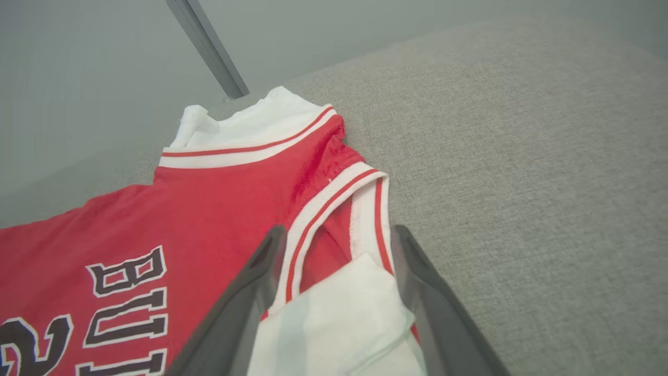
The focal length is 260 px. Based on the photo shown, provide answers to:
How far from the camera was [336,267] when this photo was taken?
129 mm

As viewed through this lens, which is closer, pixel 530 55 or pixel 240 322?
pixel 240 322

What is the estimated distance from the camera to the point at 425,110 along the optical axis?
0.633ft

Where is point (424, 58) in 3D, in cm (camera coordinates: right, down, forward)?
(8.8, -14.8, 24.9)

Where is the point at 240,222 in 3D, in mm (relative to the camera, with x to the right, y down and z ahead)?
(-59, 9, 162)

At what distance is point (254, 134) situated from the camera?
0.681 ft

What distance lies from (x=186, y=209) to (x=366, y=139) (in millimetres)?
137

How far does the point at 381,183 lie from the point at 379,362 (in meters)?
0.095

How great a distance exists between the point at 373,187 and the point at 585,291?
10.7cm

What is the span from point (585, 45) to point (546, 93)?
8.5cm

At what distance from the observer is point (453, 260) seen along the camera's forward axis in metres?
0.122

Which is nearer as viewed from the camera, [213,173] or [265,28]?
[213,173]

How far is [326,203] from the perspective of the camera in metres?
0.146

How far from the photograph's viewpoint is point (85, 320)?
0.504 ft

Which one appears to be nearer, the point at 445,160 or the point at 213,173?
the point at 445,160

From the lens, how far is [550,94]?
0.174 m

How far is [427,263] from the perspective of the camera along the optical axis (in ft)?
0.273

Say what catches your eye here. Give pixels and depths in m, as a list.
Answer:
- folded-in white sleeve (344, 314): 0.107 m
- metal post (209, 47): 0.526 m
